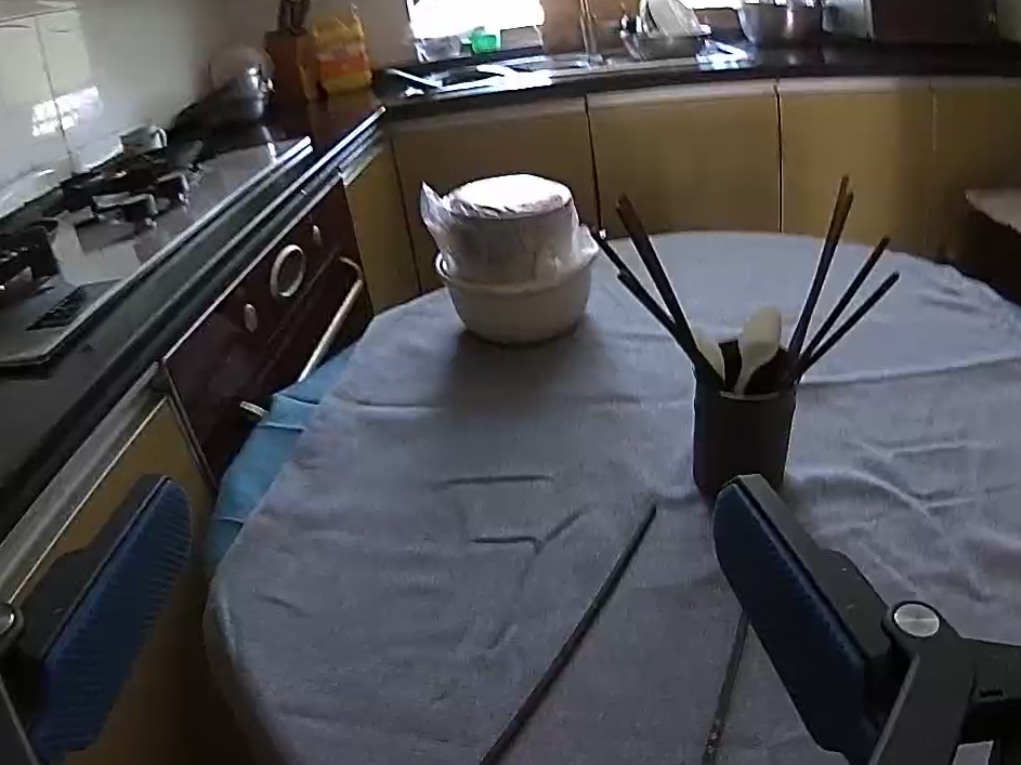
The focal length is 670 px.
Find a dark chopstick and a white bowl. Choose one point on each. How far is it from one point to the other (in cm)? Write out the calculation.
Dark chopstick: at (516, 723), depth ~ 32.4 cm
White bowl: at (535, 312), depth ~ 68.7 cm
Gap across the image ~ 23.4 cm
Depth gap = 68.7 - 32.4 = 36.3 cm
Straight-line distance = sqrt(gap across the image**2 + depth gap**2) = sqrt(23.4**2 + 36.3**2) = 43.2 cm
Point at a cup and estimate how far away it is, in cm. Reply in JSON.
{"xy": [740, 430], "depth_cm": 41.9}
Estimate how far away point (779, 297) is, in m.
0.709
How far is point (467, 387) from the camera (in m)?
0.661
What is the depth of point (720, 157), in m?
1.318
